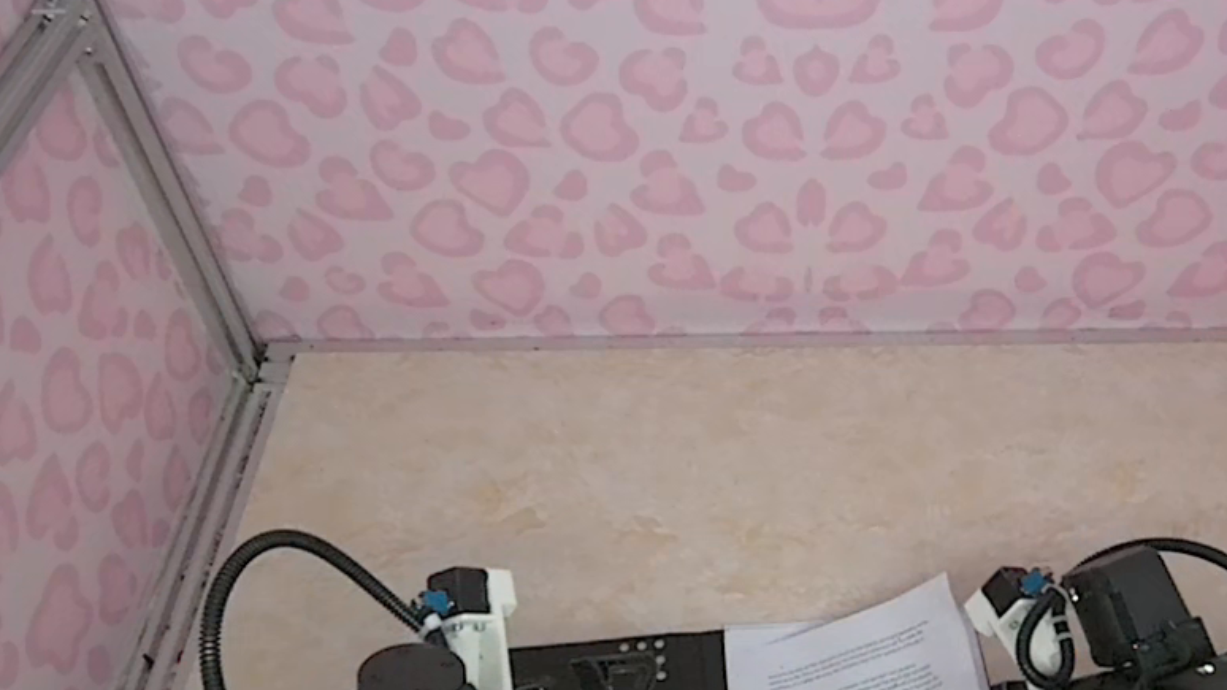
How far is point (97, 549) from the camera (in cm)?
102.9
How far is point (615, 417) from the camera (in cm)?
118.1
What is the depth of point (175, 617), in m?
1.07
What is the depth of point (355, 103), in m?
1.06
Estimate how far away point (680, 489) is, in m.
1.11
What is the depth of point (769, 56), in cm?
102.7
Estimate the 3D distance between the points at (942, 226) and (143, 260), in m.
0.75
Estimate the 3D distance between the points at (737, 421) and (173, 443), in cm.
55.0
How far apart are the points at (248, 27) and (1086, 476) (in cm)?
84.3
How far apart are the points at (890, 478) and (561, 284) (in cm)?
38.9
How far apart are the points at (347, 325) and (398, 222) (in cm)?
16.3
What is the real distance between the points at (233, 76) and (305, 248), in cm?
19.5
